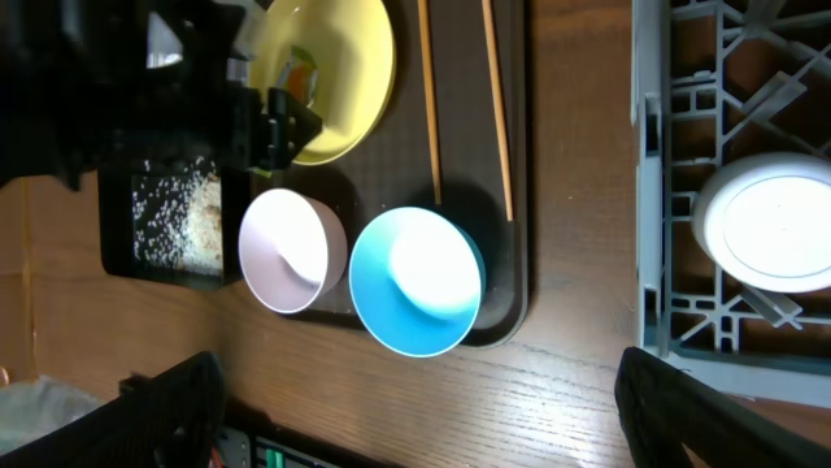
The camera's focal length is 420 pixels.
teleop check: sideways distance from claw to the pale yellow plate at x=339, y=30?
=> left by 7.3 centimetres
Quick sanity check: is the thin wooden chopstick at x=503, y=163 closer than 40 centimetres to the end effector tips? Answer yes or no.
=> yes
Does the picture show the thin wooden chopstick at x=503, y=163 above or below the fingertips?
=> above
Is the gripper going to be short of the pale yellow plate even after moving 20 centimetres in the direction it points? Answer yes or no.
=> yes
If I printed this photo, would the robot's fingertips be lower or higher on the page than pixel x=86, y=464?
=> higher
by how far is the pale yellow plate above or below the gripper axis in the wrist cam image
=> up by 8.0 centimetres
